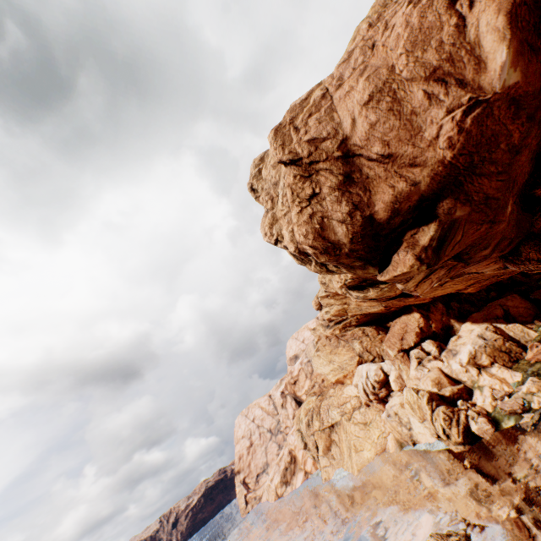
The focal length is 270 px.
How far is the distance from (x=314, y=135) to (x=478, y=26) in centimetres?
889

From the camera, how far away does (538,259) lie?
20906 mm

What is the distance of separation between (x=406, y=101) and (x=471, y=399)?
42.2 m

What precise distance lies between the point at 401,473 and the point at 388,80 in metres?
48.8

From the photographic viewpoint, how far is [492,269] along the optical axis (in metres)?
27.1

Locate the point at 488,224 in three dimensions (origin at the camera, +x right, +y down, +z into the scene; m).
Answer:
(13.76, -2.91, 17.09)

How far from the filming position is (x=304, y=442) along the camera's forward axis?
230ft

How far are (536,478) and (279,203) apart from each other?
1250 inches

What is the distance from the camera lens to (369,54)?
17.0m

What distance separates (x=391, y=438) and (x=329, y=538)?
19789mm

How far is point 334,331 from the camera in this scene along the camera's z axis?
209 ft

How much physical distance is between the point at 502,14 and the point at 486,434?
4013 centimetres

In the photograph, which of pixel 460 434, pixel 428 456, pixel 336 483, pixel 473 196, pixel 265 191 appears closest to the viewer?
pixel 473 196

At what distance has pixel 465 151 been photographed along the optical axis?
45.9ft

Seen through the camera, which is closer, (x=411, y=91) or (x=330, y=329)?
(x=411, y=91)

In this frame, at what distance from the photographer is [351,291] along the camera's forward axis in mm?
44688

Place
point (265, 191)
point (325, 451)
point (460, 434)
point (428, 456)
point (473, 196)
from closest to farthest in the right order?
point (473, 196) < point (265, 191) < point (460, 434) < point (428, 456) < point (325, 451)

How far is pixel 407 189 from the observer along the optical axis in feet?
51.9

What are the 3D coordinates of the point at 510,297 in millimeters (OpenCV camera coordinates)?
(38646, 4415, 43469)

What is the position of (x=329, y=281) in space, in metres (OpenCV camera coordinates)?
(11.54, 2.08, 53.12)

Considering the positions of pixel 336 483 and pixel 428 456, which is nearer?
pixel 428 456

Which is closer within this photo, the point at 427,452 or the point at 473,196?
the point at 473,196

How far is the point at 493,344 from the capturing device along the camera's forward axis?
3841cm
